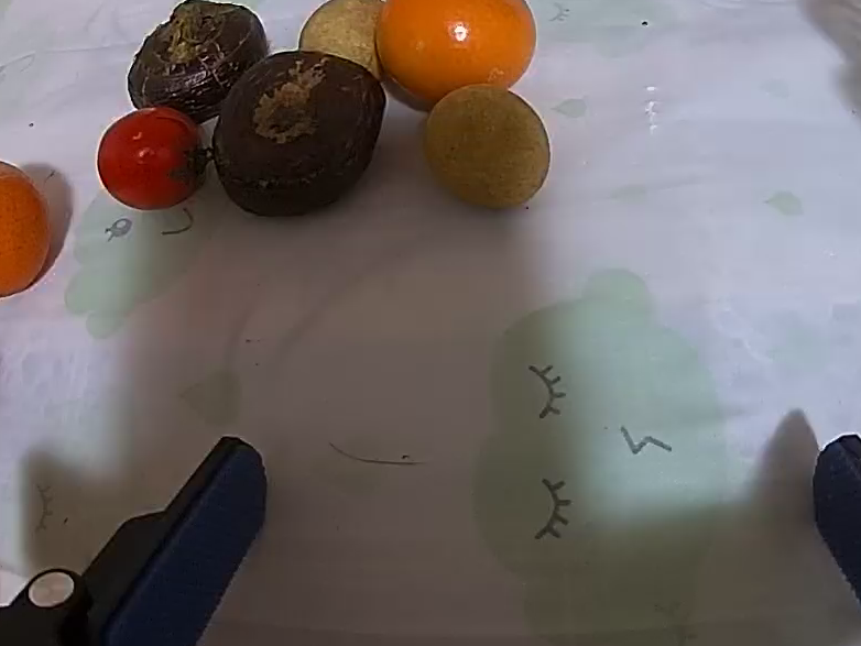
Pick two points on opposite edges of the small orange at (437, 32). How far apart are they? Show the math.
Real size ≈ 3.6 cm
Endpoints: (377, 44), (531, 14)
Size in the image = sqrt((531 - 377)^2 + (44 - 14)^2) = 157 px
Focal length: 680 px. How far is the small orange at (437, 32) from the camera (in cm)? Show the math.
Distance from the camera = focal length * real size / size in the image = 680 * 3.6 / 157 = 15.6 cm
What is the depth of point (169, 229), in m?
0.146
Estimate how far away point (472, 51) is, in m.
0.144
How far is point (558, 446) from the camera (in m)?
0.115
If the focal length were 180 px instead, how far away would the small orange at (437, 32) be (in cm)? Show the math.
Distance from the camera = focal length * real size / size in the image = 180 * 3.6 / 157 = 4.1 cm
